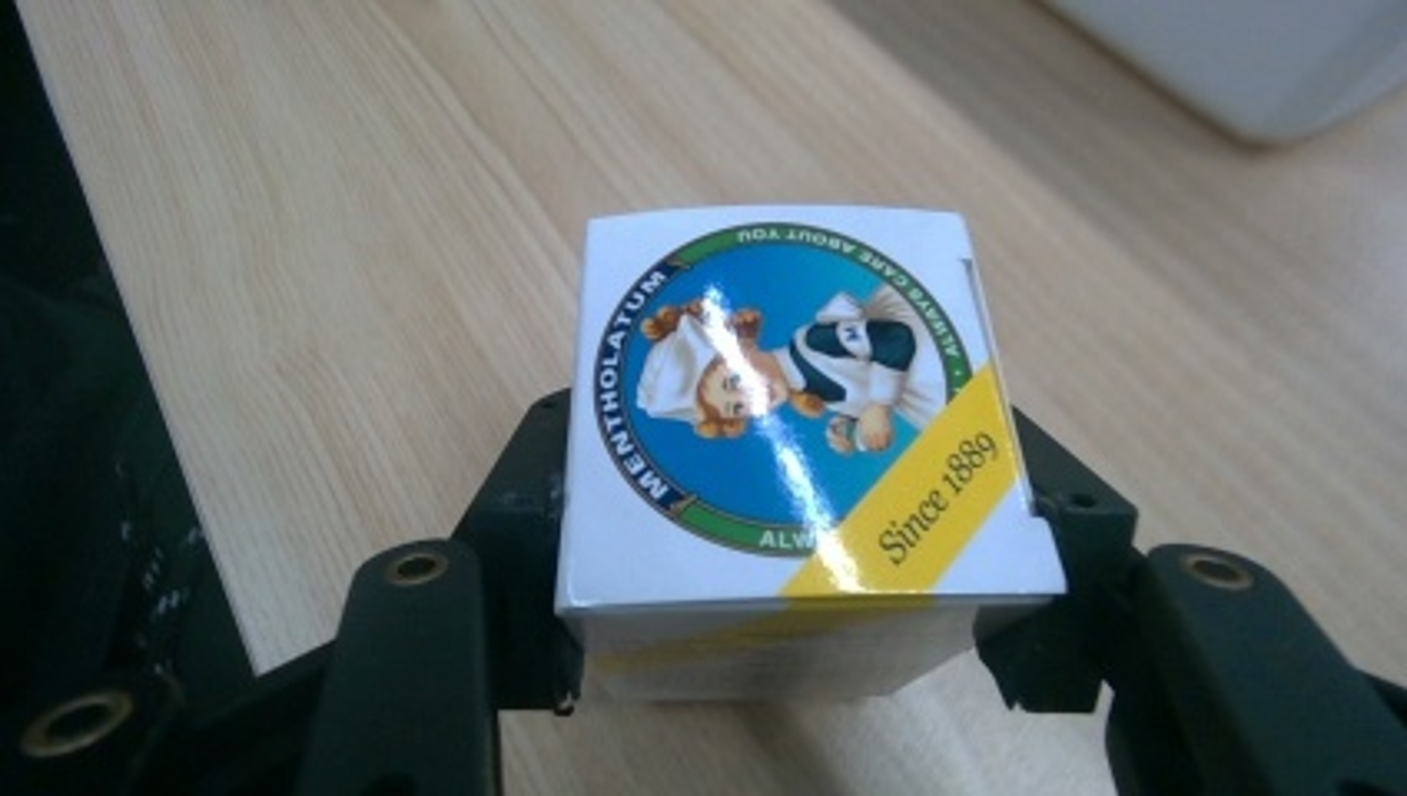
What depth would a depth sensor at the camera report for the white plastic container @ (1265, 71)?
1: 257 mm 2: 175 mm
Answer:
2
